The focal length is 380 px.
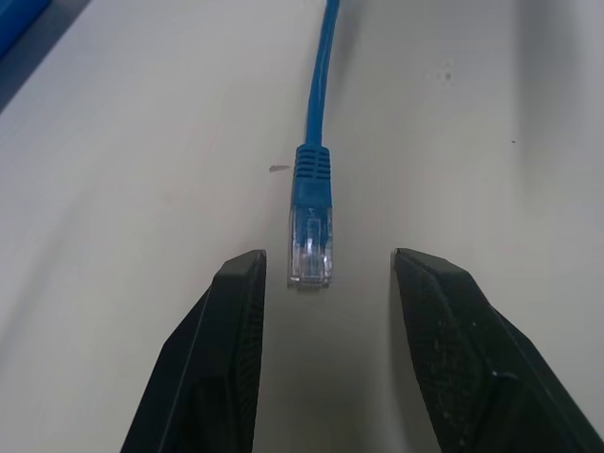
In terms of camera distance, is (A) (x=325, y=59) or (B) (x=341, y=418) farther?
(A) (x=325, y=59)

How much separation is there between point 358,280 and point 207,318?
0.150 feet

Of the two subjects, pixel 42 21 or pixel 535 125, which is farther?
pixel 42 21

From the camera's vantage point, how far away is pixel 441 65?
133mm

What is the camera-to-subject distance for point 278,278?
10.5cm

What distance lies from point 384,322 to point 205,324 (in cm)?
4.8

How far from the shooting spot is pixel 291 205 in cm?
10.6

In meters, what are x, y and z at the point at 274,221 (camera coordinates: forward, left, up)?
(0.112, 0.008, 0.001)

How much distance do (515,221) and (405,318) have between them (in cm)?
4.4

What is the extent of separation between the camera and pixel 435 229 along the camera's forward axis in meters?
0.106

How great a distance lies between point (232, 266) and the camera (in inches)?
3.64

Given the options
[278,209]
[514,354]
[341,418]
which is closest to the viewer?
[514,354]

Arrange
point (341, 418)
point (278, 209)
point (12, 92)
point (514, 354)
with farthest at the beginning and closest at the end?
point (12, 92) > point (278, 209) > point (341, 418) > point (514, 354)

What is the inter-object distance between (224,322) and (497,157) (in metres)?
0.097

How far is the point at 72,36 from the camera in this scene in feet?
0.552

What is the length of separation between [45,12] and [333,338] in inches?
7.87

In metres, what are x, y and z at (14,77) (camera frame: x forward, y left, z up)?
(0.161, 0.124, 0.065)

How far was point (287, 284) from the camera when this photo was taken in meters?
0.103

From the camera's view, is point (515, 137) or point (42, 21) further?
point (42, 21)

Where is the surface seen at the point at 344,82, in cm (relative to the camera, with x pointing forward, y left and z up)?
(12.8, -1.5, 4.9)

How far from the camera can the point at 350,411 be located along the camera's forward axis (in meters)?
0.088

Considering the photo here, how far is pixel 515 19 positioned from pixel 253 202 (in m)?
0.122

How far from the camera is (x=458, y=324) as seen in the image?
0.210 feet
